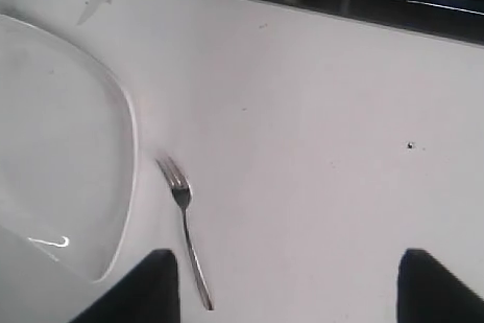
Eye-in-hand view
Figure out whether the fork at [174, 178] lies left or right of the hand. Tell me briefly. From what I can see, left.
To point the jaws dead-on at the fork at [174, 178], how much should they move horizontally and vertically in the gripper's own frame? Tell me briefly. You'd move 9.8 centimetres left and 11.7 centimetres down.
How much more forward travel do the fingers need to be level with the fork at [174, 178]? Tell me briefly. Around 32.8 centimetres to go.
